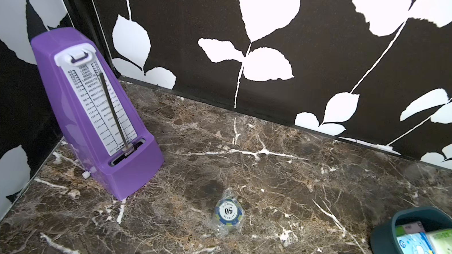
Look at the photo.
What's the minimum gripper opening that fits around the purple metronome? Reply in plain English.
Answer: The true width of the purple metronome is 3.5 inches.
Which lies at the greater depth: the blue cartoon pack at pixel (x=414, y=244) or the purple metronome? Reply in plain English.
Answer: Between the blue cartoon pack at pixel (x=414, y=244) and the purple metronome, the one lying at greater depth is the blue cartoon pack.
